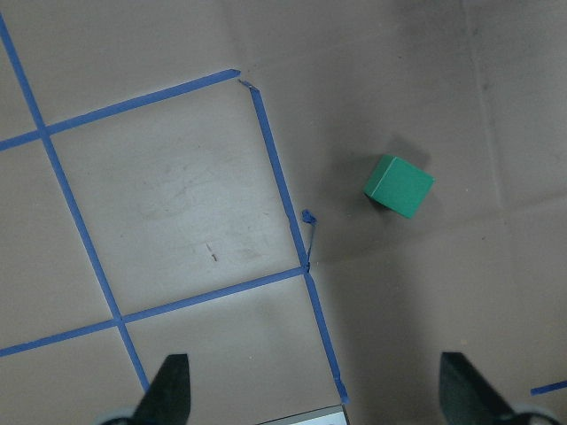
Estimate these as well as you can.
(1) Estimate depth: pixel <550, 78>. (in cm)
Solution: 44.6 cm or so.
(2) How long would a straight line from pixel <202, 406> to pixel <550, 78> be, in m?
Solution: Somewhere around 0.566 m.
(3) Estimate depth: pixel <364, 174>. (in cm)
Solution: Estimated at 46.7 cm.
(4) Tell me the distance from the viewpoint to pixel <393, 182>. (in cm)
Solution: Approximately 41.8 cm.
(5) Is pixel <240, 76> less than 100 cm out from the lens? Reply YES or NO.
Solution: YES
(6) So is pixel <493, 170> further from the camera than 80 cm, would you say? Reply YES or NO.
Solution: NO
